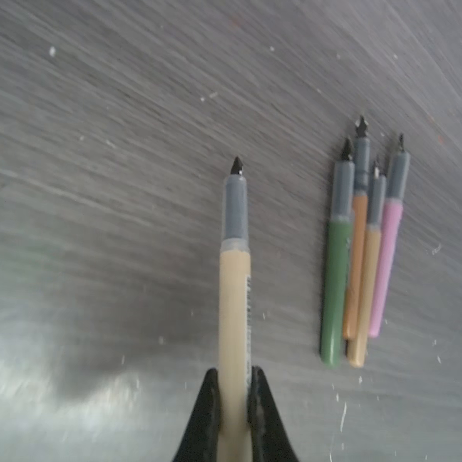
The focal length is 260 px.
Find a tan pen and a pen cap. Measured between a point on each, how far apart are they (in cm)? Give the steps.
Tan pen: at (356, 345), depth ≈ 15.9 cm
Pen cap: at (343, 166), depth ≈ 14.5 cm
Gap in the image plane ≈ 10.1 cm
Depth gap = 15.9 − 14.5 = 1.4 cm
Distance = √(gap in the image plane² + depth gap²) = √(10.1² + 1.4²) = 10.2 cm
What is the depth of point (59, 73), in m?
0.09
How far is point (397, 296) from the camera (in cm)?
18.5
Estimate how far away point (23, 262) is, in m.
0.09
